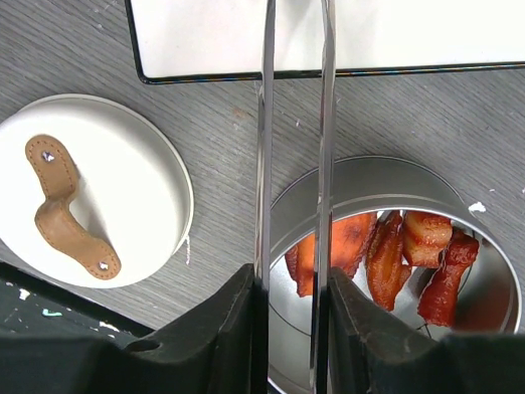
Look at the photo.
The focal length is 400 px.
Would the tool's pointing direction hit within 4 centimeters of the white plate at (383, 21)?
(A) No
(B) Yes
A
Is the gripper more to the left than the wide steel tin at (490, 272) is?
(A) Yes
(B) No
A
By how much should the gripper move forward to bring its tips level with the white plate at (383, 21)?
(A) 2.1 centimeters
(B) 9.8 centimeters
(C) 21.0 centimeters
(D) 4.5 centimeters
B
Determine the axial distance between the fingertips and the wide steel tin at (490, 272).
(A) 6.4 centimeters
(B) 2.7 centimeters
(C) 4.2 centimeters
(D) 1.8 centimeters
C
